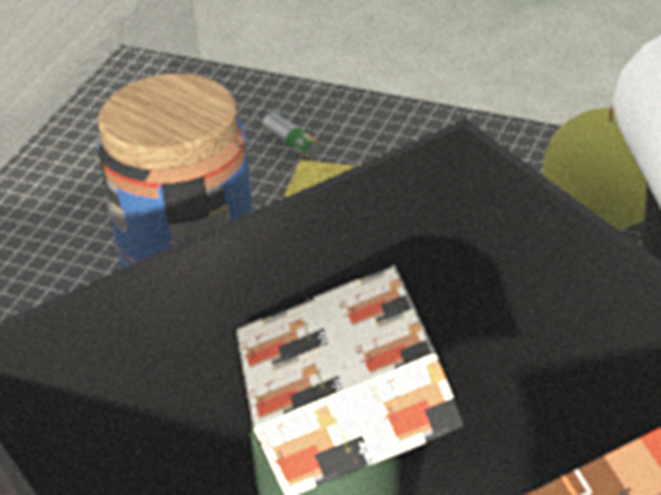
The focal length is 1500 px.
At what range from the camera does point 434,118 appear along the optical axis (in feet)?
3.56

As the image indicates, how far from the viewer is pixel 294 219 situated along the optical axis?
29.25 inches

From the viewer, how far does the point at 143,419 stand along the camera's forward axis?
756 millimetres

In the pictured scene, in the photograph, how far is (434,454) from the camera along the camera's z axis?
0.83 meters

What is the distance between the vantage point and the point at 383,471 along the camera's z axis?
0.71 m

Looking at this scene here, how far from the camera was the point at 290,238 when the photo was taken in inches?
29.45
